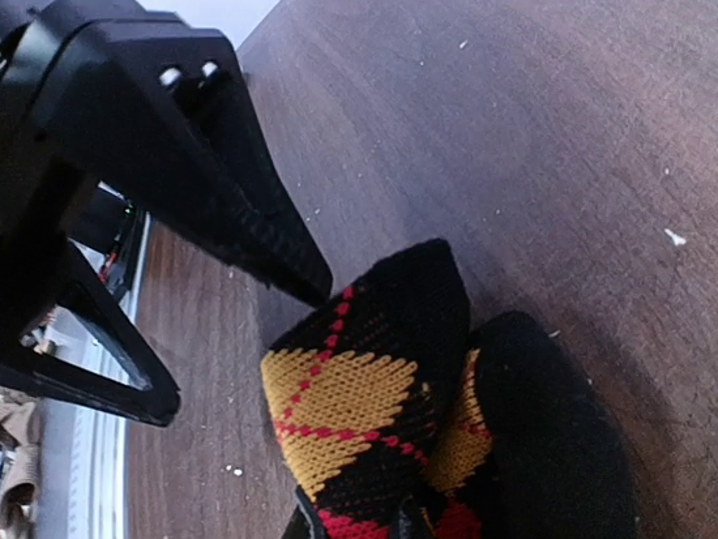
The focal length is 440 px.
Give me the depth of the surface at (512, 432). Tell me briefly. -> 81 mm from the camera.
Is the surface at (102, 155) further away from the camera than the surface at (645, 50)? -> nope
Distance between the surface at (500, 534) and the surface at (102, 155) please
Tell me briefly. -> Around 105 mm.
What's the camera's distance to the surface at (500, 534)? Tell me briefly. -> Approximately 75 mm.
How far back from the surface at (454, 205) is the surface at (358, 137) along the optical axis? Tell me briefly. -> 53 mm behind.
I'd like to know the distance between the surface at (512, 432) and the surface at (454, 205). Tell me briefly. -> My estimate is 73 mm.
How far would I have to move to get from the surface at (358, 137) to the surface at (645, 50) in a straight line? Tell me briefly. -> 121 mm or so.
